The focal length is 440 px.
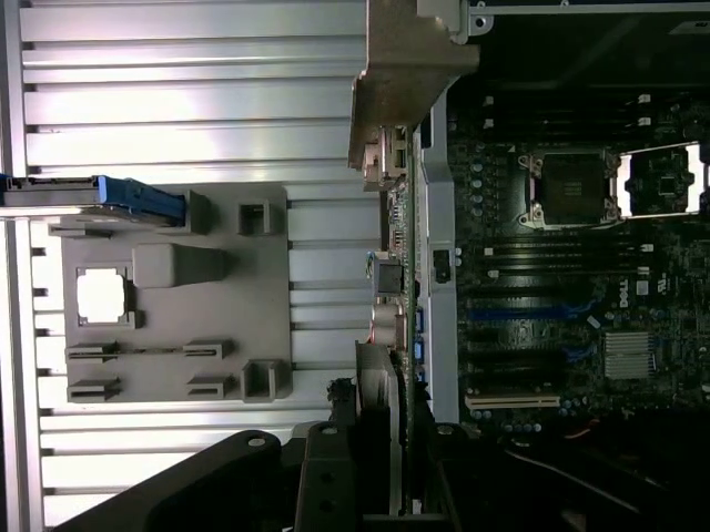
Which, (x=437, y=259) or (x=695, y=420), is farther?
(x=695, y=420)

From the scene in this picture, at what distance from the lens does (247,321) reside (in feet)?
1.394

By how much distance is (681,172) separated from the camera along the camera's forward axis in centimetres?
38.9

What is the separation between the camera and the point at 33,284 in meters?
0.429

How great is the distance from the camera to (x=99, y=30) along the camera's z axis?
1.384 ft

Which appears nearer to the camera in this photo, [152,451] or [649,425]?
[649,425]

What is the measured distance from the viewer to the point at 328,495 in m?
0.078

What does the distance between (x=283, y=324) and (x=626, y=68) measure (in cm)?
37.7

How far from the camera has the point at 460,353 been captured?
414mm

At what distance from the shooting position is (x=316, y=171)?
42.5 centimetres

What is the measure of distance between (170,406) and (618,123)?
1.676 ft

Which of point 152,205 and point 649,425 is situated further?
point 649,425

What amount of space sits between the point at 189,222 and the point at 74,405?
0.752 feet

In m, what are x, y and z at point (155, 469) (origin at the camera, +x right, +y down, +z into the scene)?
(-0.199, 0.199, 0.435)

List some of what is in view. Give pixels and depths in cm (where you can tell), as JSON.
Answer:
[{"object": "gpu", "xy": [396, 254]}, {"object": "motherboard", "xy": [555, 277], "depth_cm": 41.1}]

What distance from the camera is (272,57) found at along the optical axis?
422 millimetres

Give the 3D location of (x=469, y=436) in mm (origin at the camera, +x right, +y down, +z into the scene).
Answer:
(30, 42, 111)

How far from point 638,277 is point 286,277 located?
337 mm
